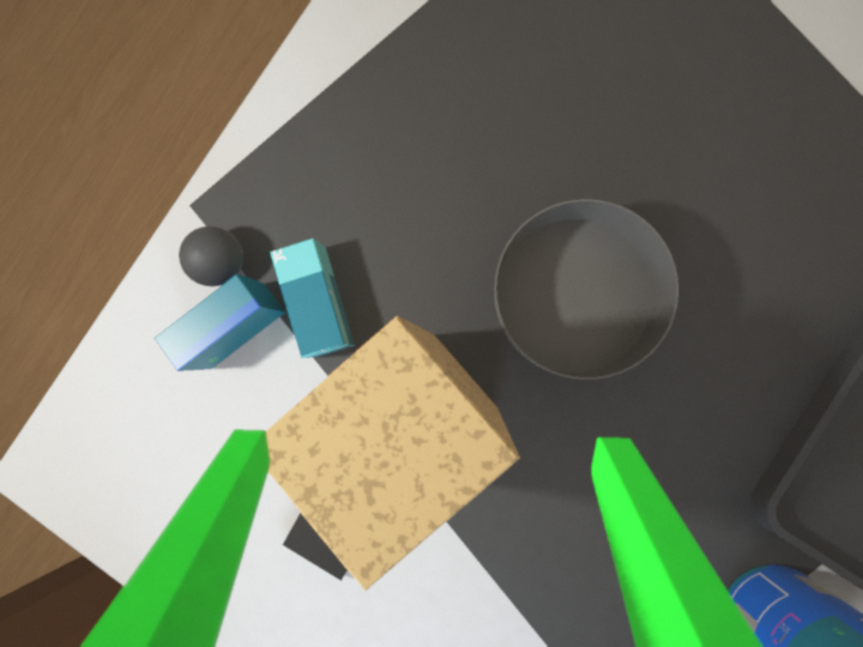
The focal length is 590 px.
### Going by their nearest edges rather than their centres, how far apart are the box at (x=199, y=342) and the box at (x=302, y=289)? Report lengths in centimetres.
1 cm

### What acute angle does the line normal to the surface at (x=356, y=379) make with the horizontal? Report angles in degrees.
90°

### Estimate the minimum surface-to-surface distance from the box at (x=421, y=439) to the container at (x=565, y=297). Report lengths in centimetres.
3 cm

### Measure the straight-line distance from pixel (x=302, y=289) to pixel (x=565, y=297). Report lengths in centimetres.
17 cm

